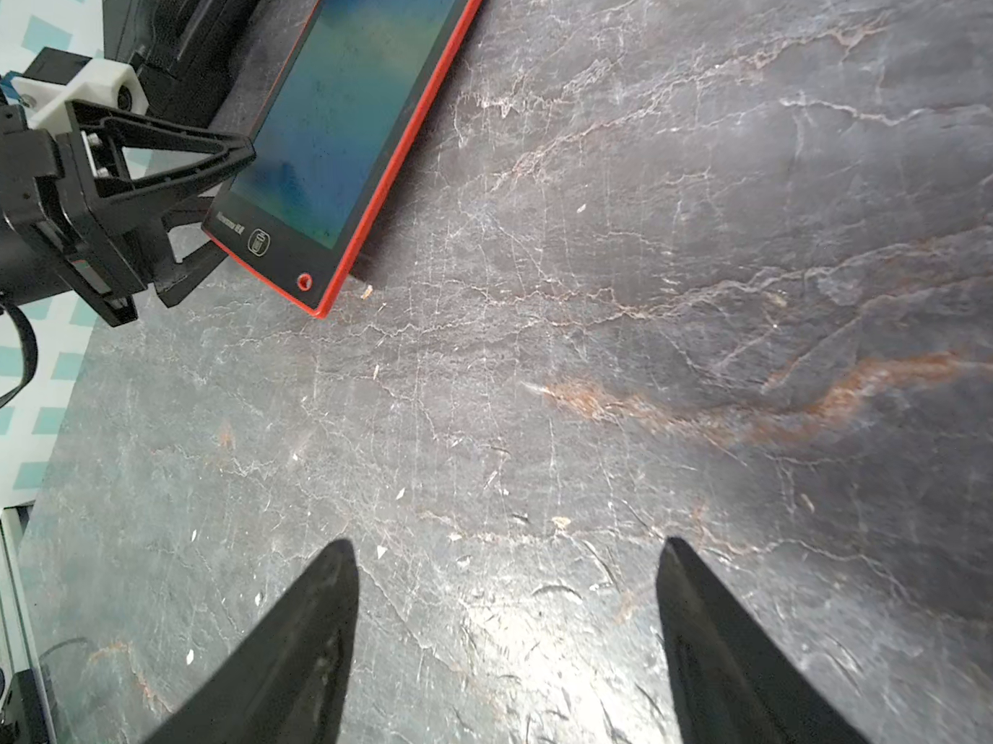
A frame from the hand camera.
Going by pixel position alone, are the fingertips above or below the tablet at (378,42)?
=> The fingertips appear below the tablet at (378,42) in the picture.
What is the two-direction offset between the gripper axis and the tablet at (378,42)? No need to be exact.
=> 7 centimeters left and 9 centimeters up in the tool frame.
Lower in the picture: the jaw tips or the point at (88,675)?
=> The point at (88,675) is lower in the picture.
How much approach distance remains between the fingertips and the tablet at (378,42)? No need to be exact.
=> About 23 centimeters.
